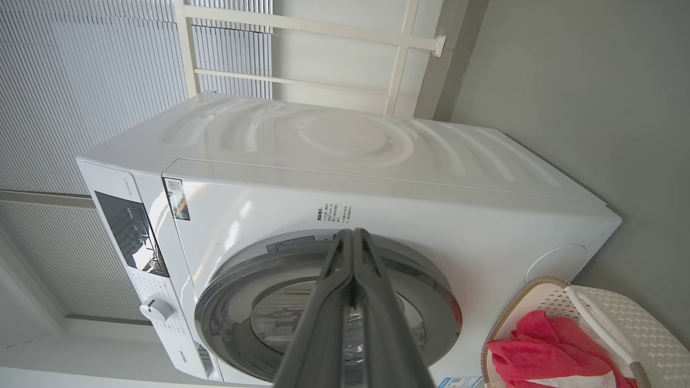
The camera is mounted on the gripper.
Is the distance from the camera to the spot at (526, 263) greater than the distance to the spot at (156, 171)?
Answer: Yep.
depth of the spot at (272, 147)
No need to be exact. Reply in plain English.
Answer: In camera coordinates, the spot at (272, 147) has a depth of 0.43 m.
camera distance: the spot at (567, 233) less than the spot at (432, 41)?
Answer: Yep.
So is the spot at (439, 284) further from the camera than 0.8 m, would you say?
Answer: Nope.
